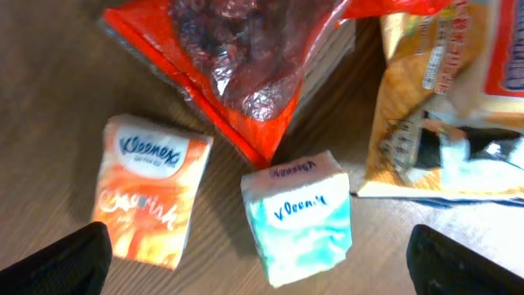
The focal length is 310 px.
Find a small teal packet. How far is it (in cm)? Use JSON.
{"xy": [295, 192], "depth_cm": 15.8}
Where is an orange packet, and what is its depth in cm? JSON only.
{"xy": [155, 155], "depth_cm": 15.7}
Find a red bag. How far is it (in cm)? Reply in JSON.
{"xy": [227, 27], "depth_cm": 14.4}
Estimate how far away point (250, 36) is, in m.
0.143
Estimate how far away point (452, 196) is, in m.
0.156
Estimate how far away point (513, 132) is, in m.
0.142
